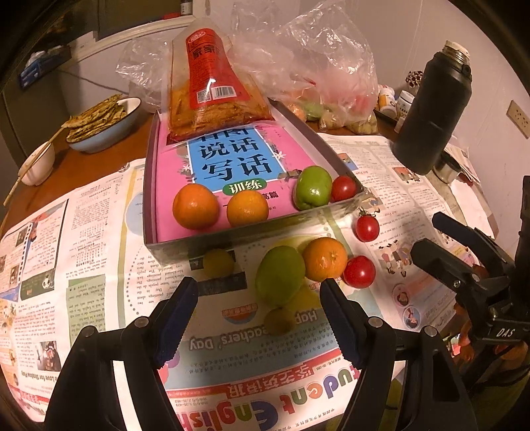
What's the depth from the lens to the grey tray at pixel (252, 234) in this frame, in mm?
183 mm

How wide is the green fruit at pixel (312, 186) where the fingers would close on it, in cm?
3.7 cm

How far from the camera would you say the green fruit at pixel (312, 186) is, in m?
0.186 m

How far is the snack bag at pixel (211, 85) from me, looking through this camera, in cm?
24.8 cm

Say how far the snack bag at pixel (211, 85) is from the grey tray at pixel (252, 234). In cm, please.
23.9 cm

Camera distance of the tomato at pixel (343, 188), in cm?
20.0 cm

